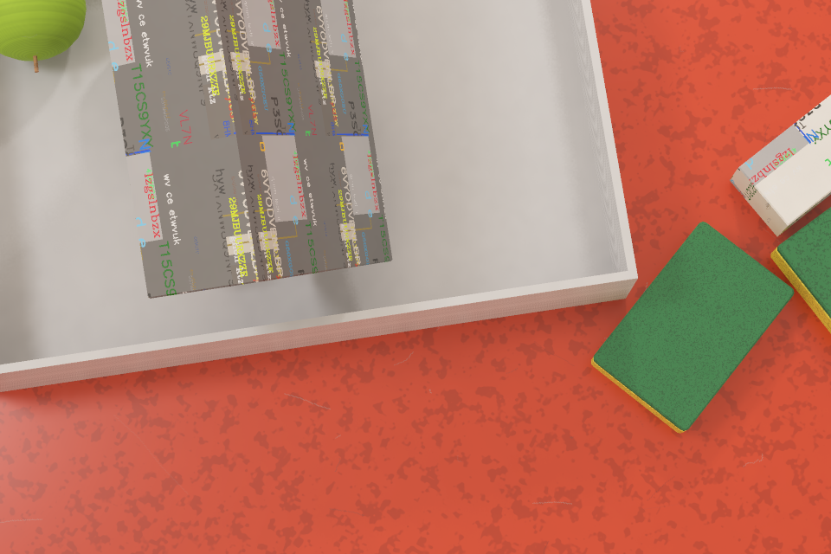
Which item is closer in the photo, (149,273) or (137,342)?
(149,273)

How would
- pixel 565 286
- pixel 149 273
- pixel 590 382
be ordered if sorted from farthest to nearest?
1. pixel 590 382
2. pixel 565 286
3. pixel 149 273

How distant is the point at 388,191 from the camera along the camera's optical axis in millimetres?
1005

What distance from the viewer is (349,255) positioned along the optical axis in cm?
90.4

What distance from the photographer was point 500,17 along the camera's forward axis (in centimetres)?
102.1

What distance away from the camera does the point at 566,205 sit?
999 mm

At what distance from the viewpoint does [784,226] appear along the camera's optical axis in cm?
96.7

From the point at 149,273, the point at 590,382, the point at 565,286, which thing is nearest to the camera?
the point at 149,273

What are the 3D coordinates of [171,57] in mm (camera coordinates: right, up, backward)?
(-124, 112, -818)

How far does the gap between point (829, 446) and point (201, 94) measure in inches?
17.23

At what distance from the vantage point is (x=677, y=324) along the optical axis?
962 millimetres

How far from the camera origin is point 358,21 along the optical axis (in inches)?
40.33

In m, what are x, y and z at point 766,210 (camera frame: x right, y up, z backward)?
(0.213, 0.040, -0.977)

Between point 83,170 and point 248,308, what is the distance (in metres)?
0.14

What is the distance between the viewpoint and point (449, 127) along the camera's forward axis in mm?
1010

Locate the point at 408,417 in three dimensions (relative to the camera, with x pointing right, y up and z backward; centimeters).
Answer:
(-0.4, -8.6, -98.3)

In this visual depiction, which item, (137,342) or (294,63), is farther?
(137,342)

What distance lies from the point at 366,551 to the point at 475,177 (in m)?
0.24

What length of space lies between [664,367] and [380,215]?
19.2 centimetres

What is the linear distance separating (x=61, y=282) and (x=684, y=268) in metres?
0.38

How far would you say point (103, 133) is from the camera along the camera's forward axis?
3.338 feet

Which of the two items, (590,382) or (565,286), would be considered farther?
(590,382)

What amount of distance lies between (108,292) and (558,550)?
1.047 ft
